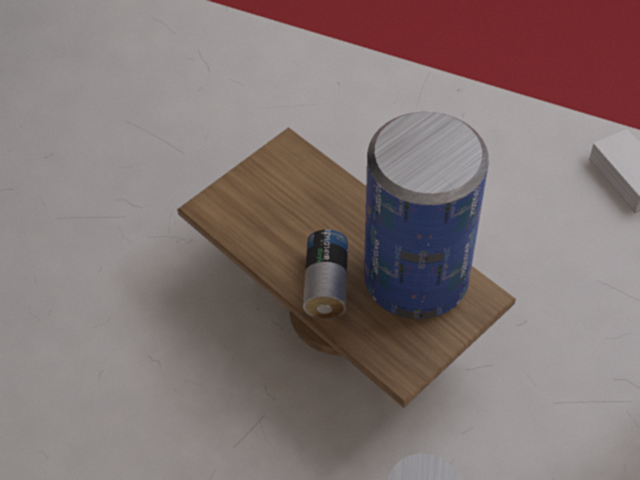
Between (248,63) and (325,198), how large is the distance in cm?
22.3

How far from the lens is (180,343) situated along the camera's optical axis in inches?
29.57

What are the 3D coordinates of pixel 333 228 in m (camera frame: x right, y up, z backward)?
(0.009, 0.007, -0.717)

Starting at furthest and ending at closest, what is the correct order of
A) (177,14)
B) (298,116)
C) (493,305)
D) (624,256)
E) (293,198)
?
1. (177,14)
2. (298,116)
3. (624,256)
4. (293,198)
5. (493,305)

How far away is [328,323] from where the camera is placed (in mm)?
674

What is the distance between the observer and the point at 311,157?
2.471ft

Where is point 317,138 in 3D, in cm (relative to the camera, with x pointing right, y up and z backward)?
(-0.2, 7.9, -85.9)

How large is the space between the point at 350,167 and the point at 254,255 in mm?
165

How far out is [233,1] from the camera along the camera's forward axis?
2164 millimetres

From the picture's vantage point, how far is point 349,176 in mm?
743

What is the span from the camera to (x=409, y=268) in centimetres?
62.7

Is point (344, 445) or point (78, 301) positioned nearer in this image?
point (344, 445)

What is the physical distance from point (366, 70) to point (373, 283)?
0.289 metres

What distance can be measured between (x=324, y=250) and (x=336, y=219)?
0.051 m

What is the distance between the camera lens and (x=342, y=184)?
73.9 cm

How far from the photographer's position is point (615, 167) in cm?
81.1

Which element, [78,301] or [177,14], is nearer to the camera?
[78,301]
